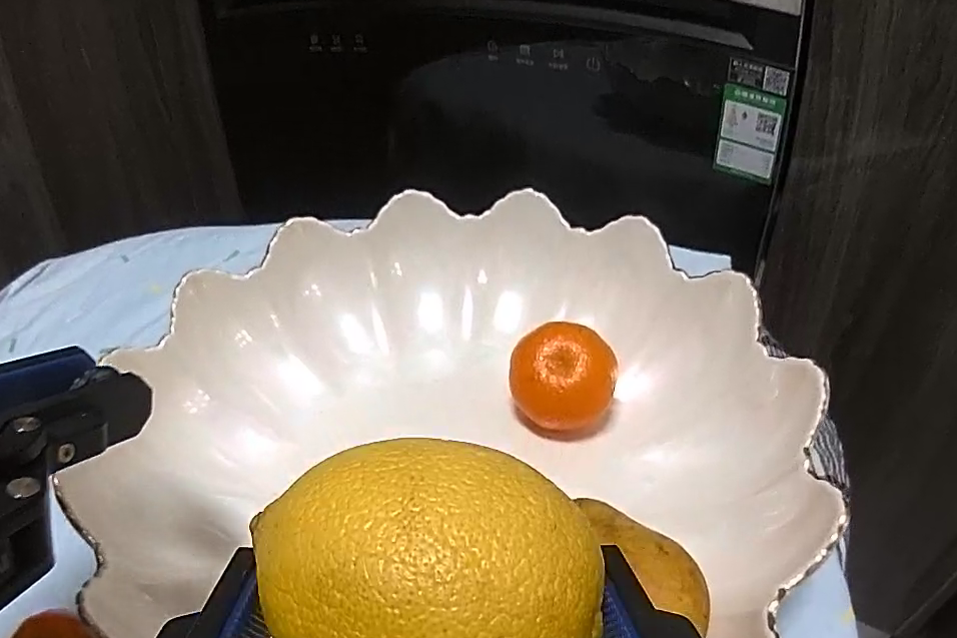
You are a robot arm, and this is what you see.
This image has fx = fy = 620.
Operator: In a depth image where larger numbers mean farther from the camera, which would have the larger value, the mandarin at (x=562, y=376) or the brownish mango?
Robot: the mandarin
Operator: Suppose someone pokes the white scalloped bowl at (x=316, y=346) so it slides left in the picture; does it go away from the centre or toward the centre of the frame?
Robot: away from the centre
